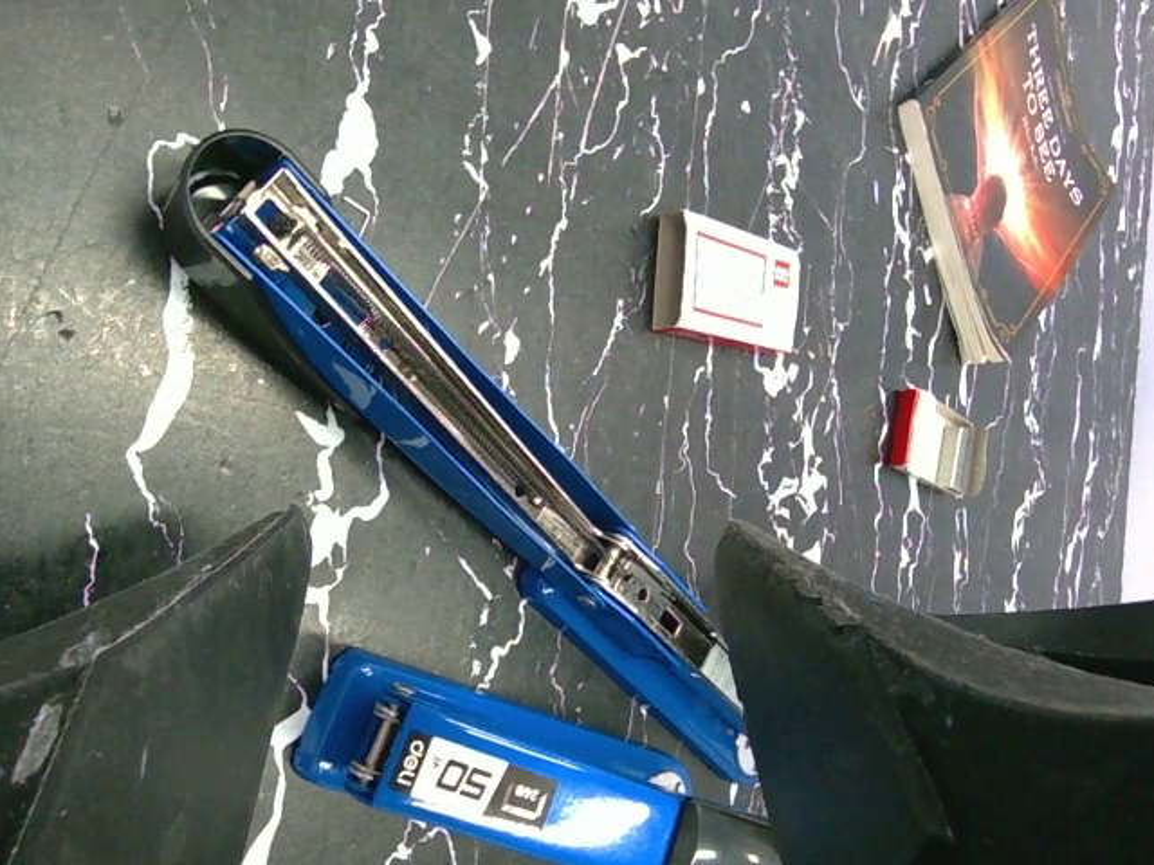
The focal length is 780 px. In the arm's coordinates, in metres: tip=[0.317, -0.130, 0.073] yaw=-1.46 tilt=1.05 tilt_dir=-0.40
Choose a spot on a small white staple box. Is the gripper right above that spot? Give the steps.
Small white staple box: pixel (725, 274)
Where the gripper would land: (354, 507)
Error right in the picture ≈ 0.133 m
Error up in the picture ≈ 0.072 m
Picture right, in the arm's axes = (cos(yaw), sin(yaw)) = (cos(-1.46), sin(-1.46)) = (0.111, -0.994)
Picture up, in the arm's axes = (-sin(yaw), cos(yaw)) = (0.994, 0.111)
Move = error right * picture right + error up * picture up = 0.133 * (0.111, -0.994) + 0.072 * (0.994, 0.111) = (0.086, -0.124) m
Target = tip + move = (0.317, -0.130) + (0.086, -0.124) = (0.403, -0.254) m
Length of the move = sqrt(0.086^2 + (-0.124)^2) = 0.151 m
Lined up (within 0.02 m)? 0.151 >= 0.02, so no
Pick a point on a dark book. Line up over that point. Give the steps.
Dark book: pixel (1012, 181)
Where the gripper would land: (354, 507)
Error right in the picture ≈ 0.392 m
Error up in the picture ≈ 0.157 m
Picture right, in the arm's axes = (cos(yaw), sin(yaw)) = (cos(-1.46), sin(-1.46)) = (0.111, -0.994)
Picture up, in the arm's axes = (-sin(yaw), cos(yaw)) = (0.994, 0.111)
Move = error right * picture right + error up * picture up = 0.392 * (0.111, -0.994) + 0.157 * (0.994, 0.111) = (0.200, -0.372) m
Target = tip + move = (0.317, -0.130) + (0.200, -0.372) = (0.517, -0.502) m
Length of the move = sqrt(0.200^2 + (-0.372)^2) = 0.422 m
Lined up before the move (within 0.02 m)? 0.422 >= 0.02, so no
